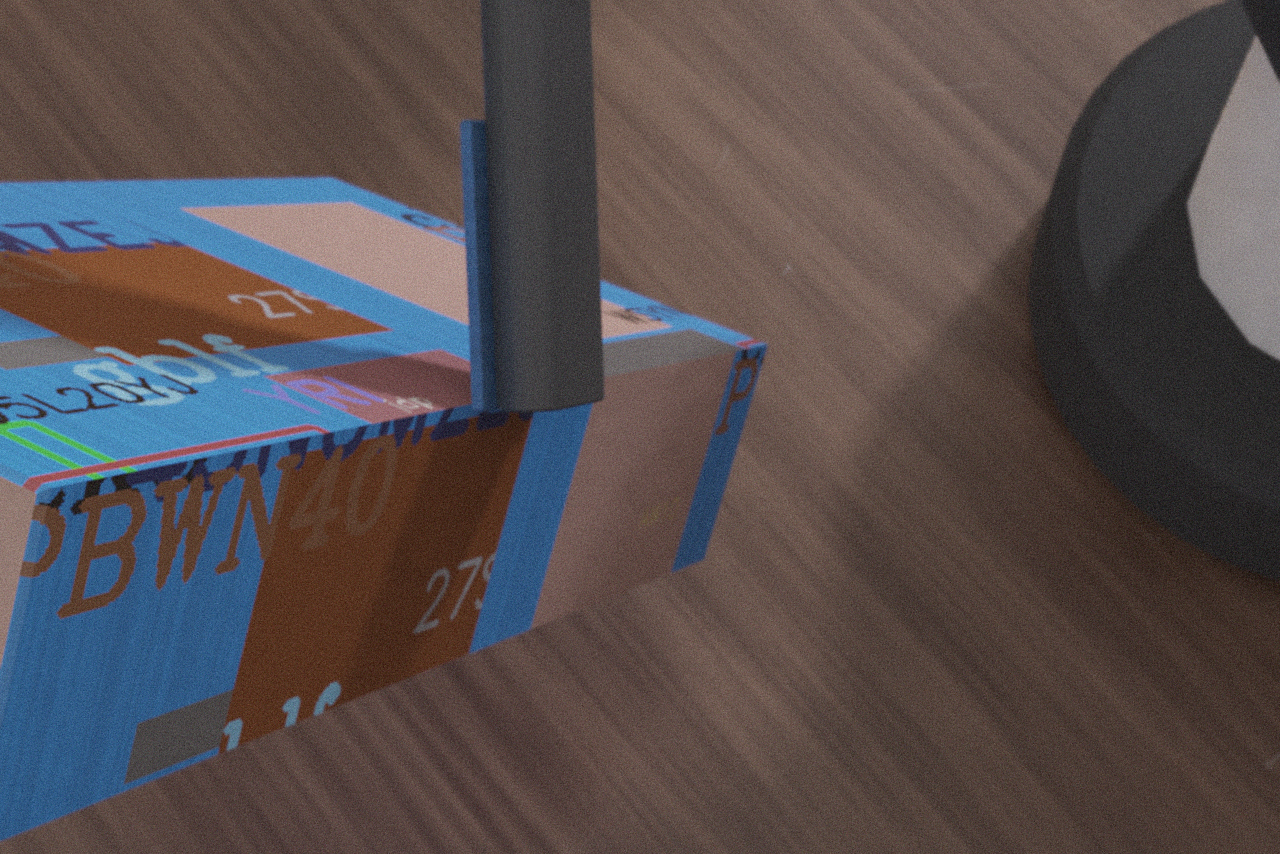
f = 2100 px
* **point (1247, 247) distance to camera:** 14.3 inches
* **depth at point (489, 371):** 10.0 inches
* **est. distance point (147, 198) to point (489, 371):** 3.3 inches
* **Euclidean distance point (389, 300) to point (1053, 574):** 6.2 inches
* **camera-nearest of point (389, 300) and point (1053, 574):** point (389, 300)
* **estimated 3D distance, point (1247, 247) to point (945, 665):** 3.6 inches
* **point (945, 665) depth from viewpoint:** 15.2 inches
* **point (1267, 477) behind point (147, 198) (depth):** 2.0 inches
